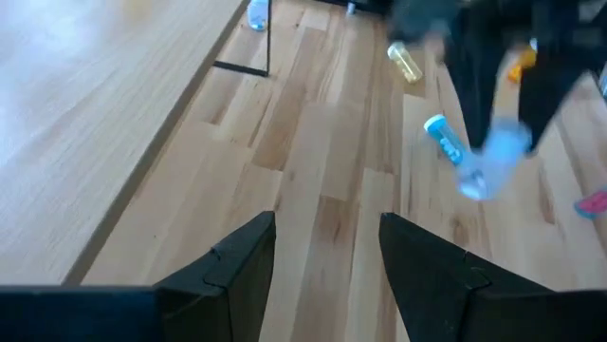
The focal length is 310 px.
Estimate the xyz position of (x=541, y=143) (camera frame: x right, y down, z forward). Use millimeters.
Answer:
(317, -40, 408)

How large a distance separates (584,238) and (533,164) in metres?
0.10

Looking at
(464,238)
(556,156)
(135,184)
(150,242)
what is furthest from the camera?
(556,156)

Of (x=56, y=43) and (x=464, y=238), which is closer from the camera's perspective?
(x=56, y=43)

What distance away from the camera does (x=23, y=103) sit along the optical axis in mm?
178

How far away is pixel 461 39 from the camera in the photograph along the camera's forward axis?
21.7 cm

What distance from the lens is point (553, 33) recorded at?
0.19m

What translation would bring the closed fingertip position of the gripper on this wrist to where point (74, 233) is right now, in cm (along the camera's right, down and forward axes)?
(-11.7, 0.8, 3.1)

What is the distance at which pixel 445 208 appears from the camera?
1.110 feet

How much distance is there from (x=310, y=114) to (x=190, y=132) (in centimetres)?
14.9

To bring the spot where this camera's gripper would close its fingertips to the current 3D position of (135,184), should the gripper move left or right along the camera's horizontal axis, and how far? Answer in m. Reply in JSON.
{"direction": "left", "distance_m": 0.101}

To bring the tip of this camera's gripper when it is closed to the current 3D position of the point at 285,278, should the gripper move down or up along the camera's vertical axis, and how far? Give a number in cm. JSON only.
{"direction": "down", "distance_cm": 7.7}

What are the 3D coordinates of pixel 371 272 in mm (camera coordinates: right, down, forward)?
(63, 93, 292)

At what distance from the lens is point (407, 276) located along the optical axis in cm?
8.5

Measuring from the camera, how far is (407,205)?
336 millimetres

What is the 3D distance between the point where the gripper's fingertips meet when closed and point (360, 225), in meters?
0.22

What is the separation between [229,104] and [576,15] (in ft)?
1.10

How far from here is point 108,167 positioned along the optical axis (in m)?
0.16

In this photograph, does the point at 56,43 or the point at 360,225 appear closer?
the point at 56,43

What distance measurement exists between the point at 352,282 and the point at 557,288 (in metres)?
0.21

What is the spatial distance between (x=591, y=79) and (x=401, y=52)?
33.2 centimetres

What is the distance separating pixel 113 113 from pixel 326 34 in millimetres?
398

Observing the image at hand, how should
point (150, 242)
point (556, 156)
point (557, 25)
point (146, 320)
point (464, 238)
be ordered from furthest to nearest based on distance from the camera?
1. point (556, 156)
2. point (464, 238)
3. point (150, 242)
4. point (557, 25)
5. point (146, 320)

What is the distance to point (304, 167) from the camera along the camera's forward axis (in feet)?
1.15

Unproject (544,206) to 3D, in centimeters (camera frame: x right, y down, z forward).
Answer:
(27.7, 3.8, 35.2)

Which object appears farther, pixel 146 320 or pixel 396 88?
pixel 396 88

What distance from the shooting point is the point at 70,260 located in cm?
13.4
